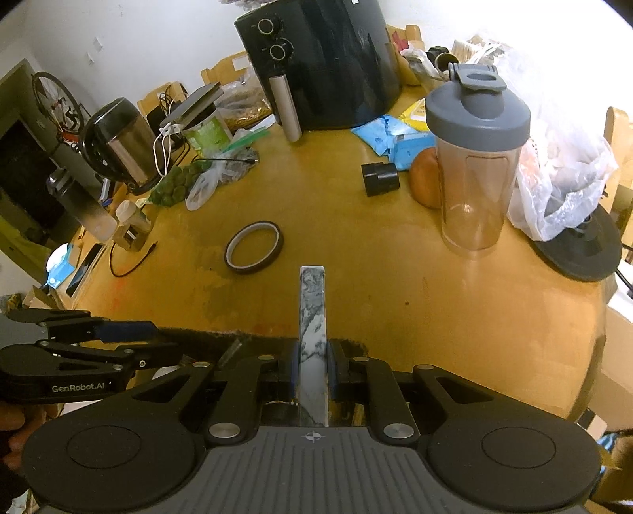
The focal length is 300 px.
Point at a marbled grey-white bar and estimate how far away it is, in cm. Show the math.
Location: (313, 334)
Opposite edges: (300, 346), (326, 346)
Apparent size = 326 - 300 = 26 px
Physical size ≈ 1.1 cm
Depth = focal length · physical size / apparent size = 300 · 1.1 / 26 = 12.7 cm
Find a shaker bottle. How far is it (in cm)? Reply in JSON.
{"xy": [480, 123], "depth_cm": 16.3}
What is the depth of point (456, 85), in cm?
17.6
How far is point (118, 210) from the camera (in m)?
0.508
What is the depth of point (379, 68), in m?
0.440
